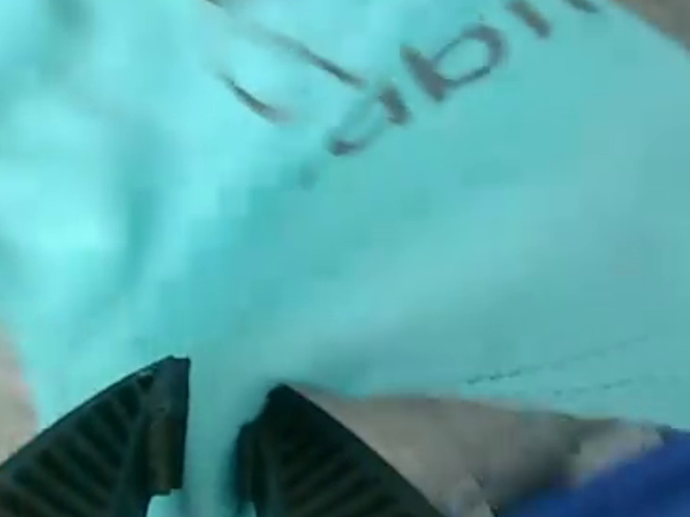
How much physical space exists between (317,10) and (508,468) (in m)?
0.134

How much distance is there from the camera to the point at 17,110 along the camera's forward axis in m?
0.175

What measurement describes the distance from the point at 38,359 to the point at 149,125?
61 millimetres

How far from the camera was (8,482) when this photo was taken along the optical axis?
0.318 ft

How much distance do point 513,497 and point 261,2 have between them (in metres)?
0.150

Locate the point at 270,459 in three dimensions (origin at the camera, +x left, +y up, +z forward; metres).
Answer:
(0.010, -0.026, 0.110)

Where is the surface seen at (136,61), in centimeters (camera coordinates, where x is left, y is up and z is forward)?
(4.4, 4.1, 17.5)

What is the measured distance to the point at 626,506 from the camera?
0.216 metres

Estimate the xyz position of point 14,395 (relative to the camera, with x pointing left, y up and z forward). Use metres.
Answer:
(0.085, -0.035, 0.212)

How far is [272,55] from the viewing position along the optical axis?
177mm

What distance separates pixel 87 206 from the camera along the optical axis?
178 mm

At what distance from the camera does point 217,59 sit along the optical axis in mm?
176

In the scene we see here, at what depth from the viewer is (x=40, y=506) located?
9.4 cm

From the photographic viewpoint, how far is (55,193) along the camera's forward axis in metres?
0.178

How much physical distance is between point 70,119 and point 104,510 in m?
0.104

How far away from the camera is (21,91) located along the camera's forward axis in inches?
6.84

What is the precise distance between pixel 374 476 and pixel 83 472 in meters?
0.036

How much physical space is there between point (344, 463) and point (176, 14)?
106 mm
